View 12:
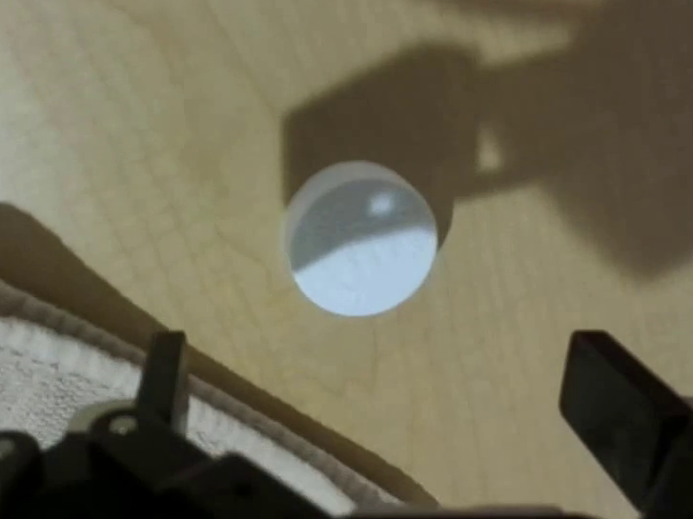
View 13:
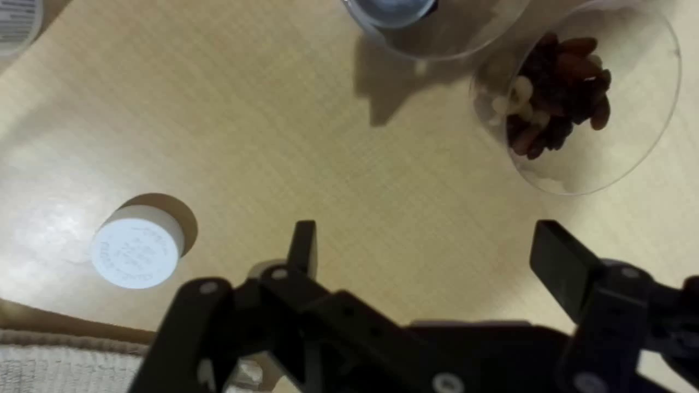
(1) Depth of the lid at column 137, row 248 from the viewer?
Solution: Somewhere near 21.3 centimetres.
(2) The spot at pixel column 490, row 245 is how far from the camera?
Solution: Somewhere near 28.3 centimetres.
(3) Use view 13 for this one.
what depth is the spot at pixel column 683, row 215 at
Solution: 30.9 centimetres from the camera.
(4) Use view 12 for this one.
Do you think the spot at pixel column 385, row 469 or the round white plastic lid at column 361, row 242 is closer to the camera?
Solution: The round white plastic lid at column 361, row 242 is nearer the lens.
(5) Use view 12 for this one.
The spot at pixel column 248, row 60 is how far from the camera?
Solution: Maybe 19.6 centimetres.
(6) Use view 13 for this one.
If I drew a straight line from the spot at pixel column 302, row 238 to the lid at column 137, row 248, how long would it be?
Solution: Estimated: 12.3 centimetres.
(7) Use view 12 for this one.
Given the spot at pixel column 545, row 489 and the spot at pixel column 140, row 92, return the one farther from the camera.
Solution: It would be the spot at pixel column 545, row 489.
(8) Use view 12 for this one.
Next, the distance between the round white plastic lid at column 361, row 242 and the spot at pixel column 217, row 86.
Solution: 6.0 centimetres
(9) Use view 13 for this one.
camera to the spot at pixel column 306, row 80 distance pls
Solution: It's about 21.7 centimetres away.
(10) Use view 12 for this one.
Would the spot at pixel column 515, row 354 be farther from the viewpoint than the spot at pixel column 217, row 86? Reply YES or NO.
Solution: YES.
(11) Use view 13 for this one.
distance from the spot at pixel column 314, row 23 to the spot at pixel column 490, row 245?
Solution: Somewhere around 18.7 centimetres.
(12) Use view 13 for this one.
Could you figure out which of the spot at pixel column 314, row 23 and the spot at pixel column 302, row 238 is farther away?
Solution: I think the spot at pixel column 314, row 23.
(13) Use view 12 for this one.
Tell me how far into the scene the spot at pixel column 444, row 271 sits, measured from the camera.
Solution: About 23.2 centimetres.
